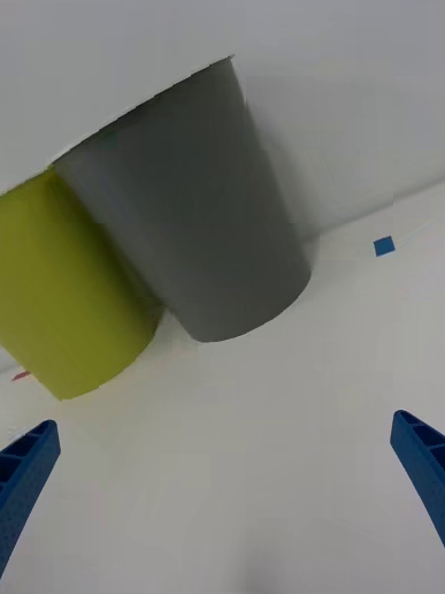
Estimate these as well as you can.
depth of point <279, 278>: 44 cm
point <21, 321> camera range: 47 cm
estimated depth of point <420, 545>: 20 cm
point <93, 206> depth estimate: 41 cm
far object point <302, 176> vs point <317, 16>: point <302, 176>
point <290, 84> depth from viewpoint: 49 cm
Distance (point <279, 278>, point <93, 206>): 19 cm
